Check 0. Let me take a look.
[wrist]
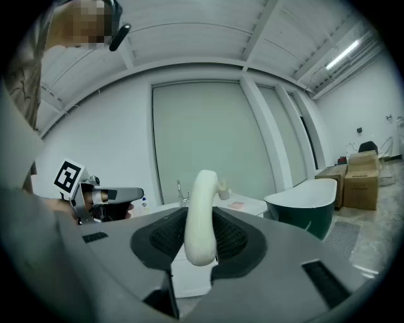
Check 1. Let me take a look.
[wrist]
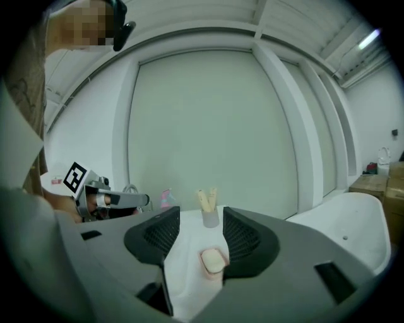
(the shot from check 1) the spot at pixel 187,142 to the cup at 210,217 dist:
55 centimeters
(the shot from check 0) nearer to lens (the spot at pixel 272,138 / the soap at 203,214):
the soap at 203,214
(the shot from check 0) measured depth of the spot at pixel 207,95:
139 centimeters
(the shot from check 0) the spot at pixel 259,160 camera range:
127 centimeters
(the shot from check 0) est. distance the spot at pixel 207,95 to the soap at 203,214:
172 centimeters
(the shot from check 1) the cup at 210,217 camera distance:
46 centimeters
